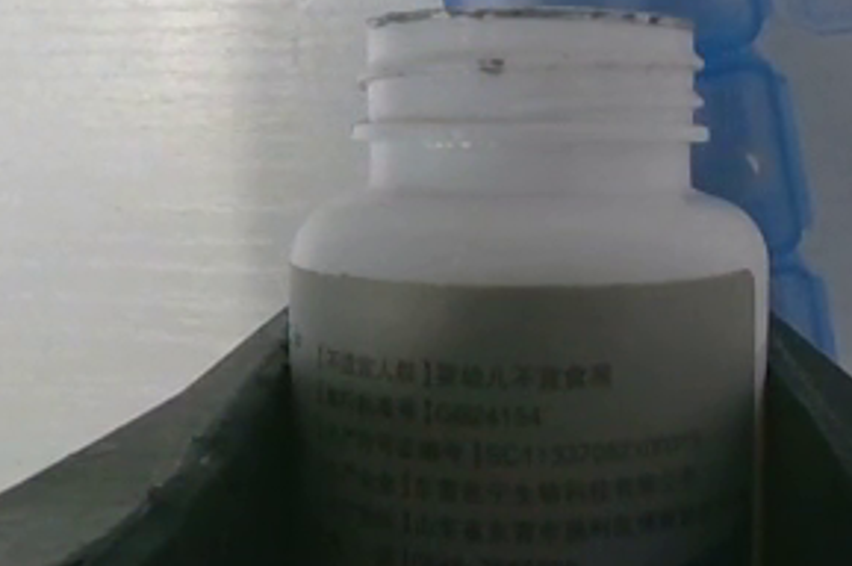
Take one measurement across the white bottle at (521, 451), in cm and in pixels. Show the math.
Real span ~ 4.4 cm
Opposite edges: (302, 451), (756, 451)
Apparent span = 756 - 302 = 454 px
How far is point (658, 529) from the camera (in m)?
0.10
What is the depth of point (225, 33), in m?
0.17
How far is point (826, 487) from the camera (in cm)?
9.9
